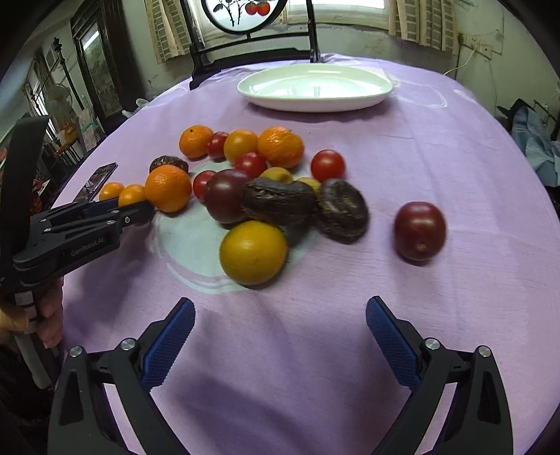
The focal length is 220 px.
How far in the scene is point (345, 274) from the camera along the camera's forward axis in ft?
0.424

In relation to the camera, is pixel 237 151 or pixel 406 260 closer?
pixel 406 260

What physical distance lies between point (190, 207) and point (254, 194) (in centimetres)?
9.4

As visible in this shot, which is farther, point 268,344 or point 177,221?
point 177,221

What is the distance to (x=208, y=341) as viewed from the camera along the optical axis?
11.6 centimetres

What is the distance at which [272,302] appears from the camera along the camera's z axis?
0.126 metres

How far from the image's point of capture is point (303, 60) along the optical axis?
1.441ft

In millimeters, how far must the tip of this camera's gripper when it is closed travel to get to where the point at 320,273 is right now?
28

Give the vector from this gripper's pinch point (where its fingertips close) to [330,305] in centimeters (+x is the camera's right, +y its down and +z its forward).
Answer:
(2.8, 0.3, -0.9)

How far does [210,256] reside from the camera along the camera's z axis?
15.0 cm

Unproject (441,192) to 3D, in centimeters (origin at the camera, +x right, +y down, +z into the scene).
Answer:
(14.6, -4.2, 15.4)

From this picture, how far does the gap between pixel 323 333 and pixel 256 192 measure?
87mm

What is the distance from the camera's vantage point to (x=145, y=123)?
0.354 meters

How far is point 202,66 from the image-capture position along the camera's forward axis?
1.509 feet

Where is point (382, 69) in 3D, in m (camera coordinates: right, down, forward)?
(0.242, -0.405, 0.353)

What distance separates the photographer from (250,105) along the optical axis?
0.960 feet

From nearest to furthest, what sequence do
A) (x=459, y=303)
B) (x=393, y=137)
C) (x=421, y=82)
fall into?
(x=459, y=303), (x=393, y=137), (x=421, y=82)

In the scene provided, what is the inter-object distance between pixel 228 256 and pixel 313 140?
16.7 centimetres

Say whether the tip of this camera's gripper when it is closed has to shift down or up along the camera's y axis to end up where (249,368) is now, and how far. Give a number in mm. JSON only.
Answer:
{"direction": "down", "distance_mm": 36}

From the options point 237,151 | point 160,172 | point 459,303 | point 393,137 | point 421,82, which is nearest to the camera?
point 459,303

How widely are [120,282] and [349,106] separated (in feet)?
1.010

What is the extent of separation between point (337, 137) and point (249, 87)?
21.2 centimetres

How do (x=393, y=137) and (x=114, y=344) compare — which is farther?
(x=393, y=137)

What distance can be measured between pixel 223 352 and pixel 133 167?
0.290 meters

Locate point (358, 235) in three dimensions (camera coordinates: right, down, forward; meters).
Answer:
(0.054, -0.002, 0.143)

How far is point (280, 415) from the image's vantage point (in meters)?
0.087

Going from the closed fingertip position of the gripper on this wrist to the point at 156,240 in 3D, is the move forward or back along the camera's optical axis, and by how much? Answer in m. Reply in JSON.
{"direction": "forward", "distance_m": 0.037}
